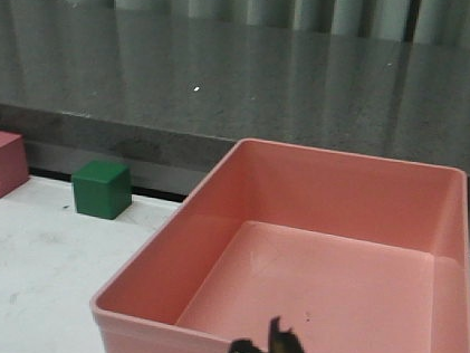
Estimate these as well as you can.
Before I do anything, I need to know how wide the green cube is.
(a) 10.4 cm
(b) 6.6 cm
(b)
If you stretched a string from the green cube near 101,183 straight to the pink bin near 346,245, how long would it be?
(a) 42.7 cm
(b) 28.4 cm
(c) 18.9 cm
(d) 64.3 cm
(b)
How far away from the viewer does the green cube sit?
(a) 88.8 cm
(b) 127.0 cm
(c) 62.1 cm
(d) 181.7 cm
(c)
